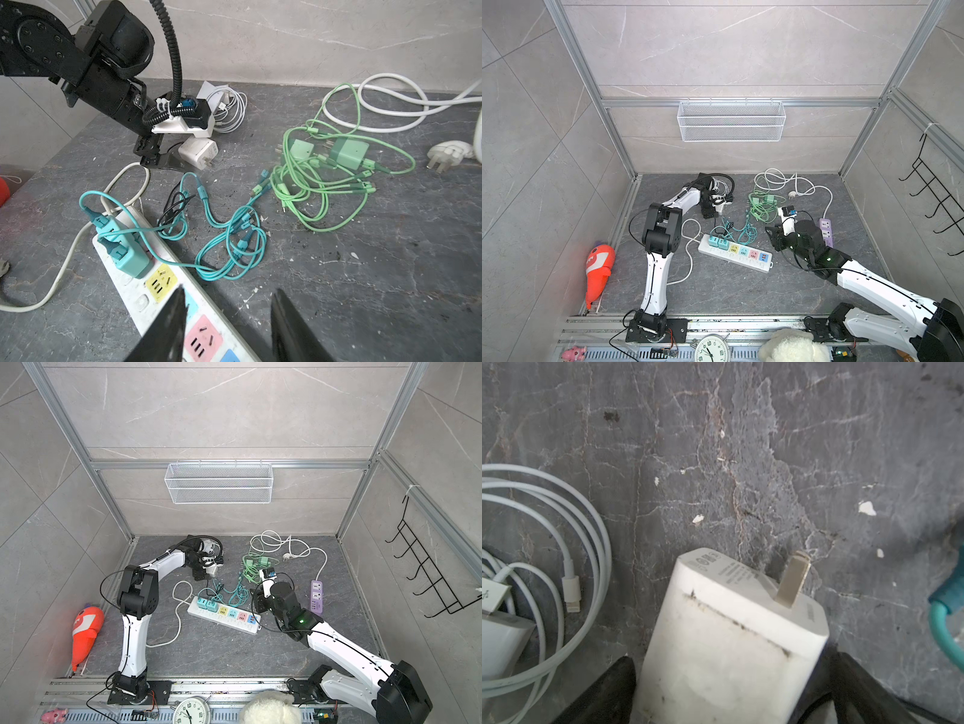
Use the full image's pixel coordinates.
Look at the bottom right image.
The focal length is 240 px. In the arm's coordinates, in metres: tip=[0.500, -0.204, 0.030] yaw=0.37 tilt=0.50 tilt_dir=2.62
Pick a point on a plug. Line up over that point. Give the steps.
Plug: pixel (732, 647)
Spot straight below the gripper: (732, 672)
Offset right in the image: about 0.006 m
Offset up in the image: about 0.018 m
Image right, in the arm's axes = (cos(yaw), sin(yaw)) = (cos(0.37), sin(0.37)) = (0.932, 0.362)
Image up, in the arm's axes = (-sin(yaw), cos(yaw)) = (-0.362, 0.932)
Move = offset right * image right + offset up * image up = 0.006 * (0.932, 0.362) + 0.018 * (-0.362, 0.932) = (-0.001, 0.019) m
New position = tip + move = (0.500, -0.204) + (-0.001, 0.019) = (0.499, -0.185) m
Distance to move = sqrt((-0.001)^2 + 0.019^2) = 0.019 m
Lined up before moving (within 0.02 m)? 0.019 < 0.02, so yes
